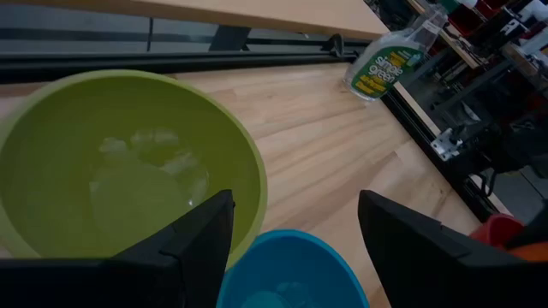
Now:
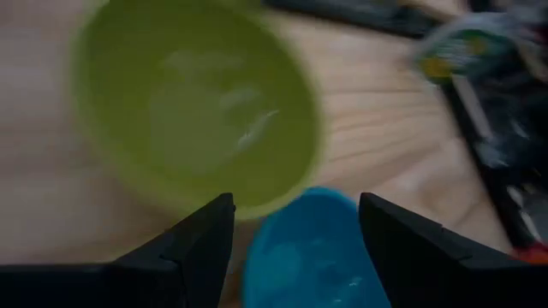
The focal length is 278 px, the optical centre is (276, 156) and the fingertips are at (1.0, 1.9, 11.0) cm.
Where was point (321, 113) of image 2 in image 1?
[259, 157]
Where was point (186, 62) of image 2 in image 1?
[121, 143]
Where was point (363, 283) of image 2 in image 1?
out of view
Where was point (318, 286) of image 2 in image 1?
out of view
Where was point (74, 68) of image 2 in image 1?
out of view
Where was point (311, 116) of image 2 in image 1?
[251, 164]
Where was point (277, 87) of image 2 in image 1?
[216, 143]
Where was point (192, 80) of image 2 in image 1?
[130, 159]
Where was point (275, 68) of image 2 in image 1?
[210, 126]
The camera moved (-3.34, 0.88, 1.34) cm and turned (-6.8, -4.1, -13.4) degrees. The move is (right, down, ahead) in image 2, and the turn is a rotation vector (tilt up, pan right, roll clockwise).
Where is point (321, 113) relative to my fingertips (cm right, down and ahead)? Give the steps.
In image 1: (259, 157)
Lens distortion: small
With the camera's turn undone = (259, 157) rotated by (6.8, 4.1, 13.4) degrees = (283, 123)
Shift in x = 283 - 321 = -38 px
Pixels from centre = 283 - 276 = 7 px
Depth = (focal length * move right - pixels from centre * move ahead) / shift = (278 * (-3.34) - 7 * 1.34) / (-38) = (-928.52 - 9.38) / (-38) = -937.9 / (-38) = 24.7 cm
Right of the camera = (x - centre x) * depth / focal length = (321 - 276) * 24.7 / 278 = 4.0 cm
Down from the camera = (y - centre y) * depth / focal length = (113 - 156) * 24.7 / 278 = -3.8 cm
From the fingertips = (right, down, depth) - fingertips = (4.0, -3.8, 24.7) - (1.0, 1.9, 11.0) = (3.0, -5.7, 13.7) cm
Would the fingertips close on that exact spot? no
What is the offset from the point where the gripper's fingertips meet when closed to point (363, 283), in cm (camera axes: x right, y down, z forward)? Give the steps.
In image 1: out of view, so can't triangulate
Depth by eye ~ 27.1 cm
Right of the camera ~ 8.6 cm
Down from the camera ~ 12.5 cm
From the fingertips = (right, down, depth) - fingertips = (8.6, 12.5, 27.1) - (1.0, 1.9, 11.0) = (7.6, 10.6, 16.1) cm
Would the fingertips close on that exact spot? no
